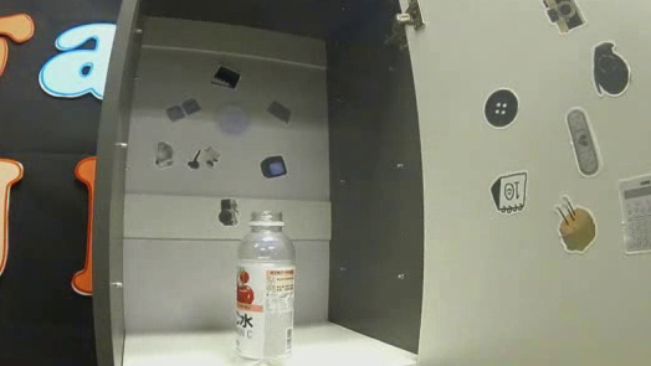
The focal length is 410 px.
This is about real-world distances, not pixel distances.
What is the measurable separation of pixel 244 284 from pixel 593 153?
36.5 centimetres

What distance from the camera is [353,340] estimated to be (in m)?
0.527

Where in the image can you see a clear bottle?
(264, 294)

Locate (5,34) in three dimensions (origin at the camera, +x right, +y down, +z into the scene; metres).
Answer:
(-0.719, -0.429, 0.648)

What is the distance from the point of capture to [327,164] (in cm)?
73.4

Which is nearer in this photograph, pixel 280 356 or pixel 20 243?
pixel 280 356

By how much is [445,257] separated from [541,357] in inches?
6.68

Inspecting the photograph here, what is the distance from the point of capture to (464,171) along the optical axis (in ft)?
1.335

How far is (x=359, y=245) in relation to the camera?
23.75 inches

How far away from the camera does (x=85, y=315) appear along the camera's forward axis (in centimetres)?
62.4

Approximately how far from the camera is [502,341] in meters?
0.322

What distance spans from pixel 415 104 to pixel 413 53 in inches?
3.10

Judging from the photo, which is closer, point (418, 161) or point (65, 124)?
point (418, 161)

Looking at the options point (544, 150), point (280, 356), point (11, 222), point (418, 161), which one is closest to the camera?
point (544, 150)

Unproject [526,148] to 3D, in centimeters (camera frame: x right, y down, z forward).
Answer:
(18.5, -3.9, 33.3)

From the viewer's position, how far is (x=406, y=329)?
46.9 cm

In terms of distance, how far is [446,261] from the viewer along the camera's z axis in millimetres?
414

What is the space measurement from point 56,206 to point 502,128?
0.749 m

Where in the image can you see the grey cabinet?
(118, 197)
